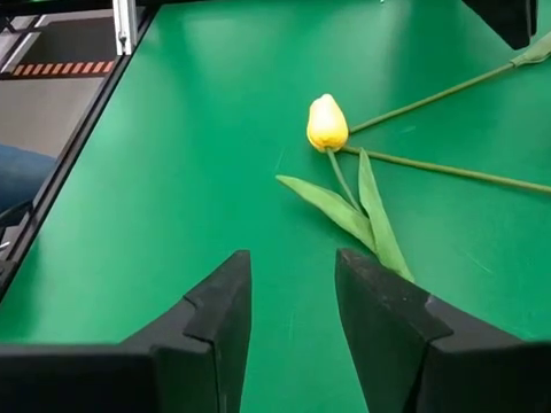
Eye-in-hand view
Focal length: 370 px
Measured from the camera, the closer of the surface at (156,291) and the surface at (186,161) is the surface at (156,291).
A straight line from the mat at (292,266) to the surface at (307,335) would be 4.9 centimetres long.
Looking through the camera, the mat at (292,266) is about 26.5 centimetres away.
The range from the camera to the surface at (173,271) is 27.7 centimetres.
Of the surface at (546,375) and the surface at (339,138), the shallower in depth is the surface at (546,375).
Depth-wise, of the surface at (9,63) and the surface at (307,335), the nearer is the surface at (307,335).
The actual distance between the surface at (173,271) and the surface at (339,138) is close to 16.2 centimetres.
